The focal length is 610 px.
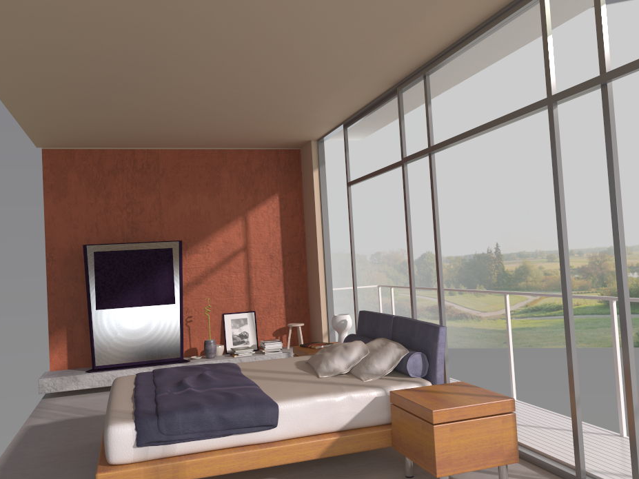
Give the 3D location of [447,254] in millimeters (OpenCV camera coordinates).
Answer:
(5182, 613, 24609)

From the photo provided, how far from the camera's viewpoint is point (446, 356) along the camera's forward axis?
17.6ft

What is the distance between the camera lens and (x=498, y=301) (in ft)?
78.2

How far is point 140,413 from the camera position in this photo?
387 centimetres

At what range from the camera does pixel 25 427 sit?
6140mm

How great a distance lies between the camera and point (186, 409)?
3871mm

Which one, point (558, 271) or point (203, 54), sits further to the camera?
point (558, 271)

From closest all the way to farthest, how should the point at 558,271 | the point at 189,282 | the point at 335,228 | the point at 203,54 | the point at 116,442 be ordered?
1. the point at 116,442
2. the point at 203,54
3. the point at 189,282
4. the point at 558,271
5. the point at 335,228

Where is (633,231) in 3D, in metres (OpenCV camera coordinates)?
(11.44, -0.27, 22.02)

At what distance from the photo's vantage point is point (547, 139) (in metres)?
23.2

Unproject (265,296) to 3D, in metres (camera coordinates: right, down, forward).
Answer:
(-0.77, 0.82, 8.78)

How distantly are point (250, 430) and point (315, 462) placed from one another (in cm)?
82

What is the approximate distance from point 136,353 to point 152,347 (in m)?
0.21

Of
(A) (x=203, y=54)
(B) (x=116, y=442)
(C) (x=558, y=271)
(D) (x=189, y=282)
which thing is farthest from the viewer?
(C) (x=558, y=271)

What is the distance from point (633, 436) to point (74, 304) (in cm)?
680

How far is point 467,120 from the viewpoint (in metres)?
24.4

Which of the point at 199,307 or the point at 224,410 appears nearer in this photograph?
the point at 224,410

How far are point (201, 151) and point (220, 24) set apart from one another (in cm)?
448

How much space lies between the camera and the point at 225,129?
752 cm

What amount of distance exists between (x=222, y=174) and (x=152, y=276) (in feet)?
5.82

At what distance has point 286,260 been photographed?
8.90m

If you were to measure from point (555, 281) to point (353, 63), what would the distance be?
65.7ft

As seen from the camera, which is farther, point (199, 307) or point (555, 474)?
point (199, 307)
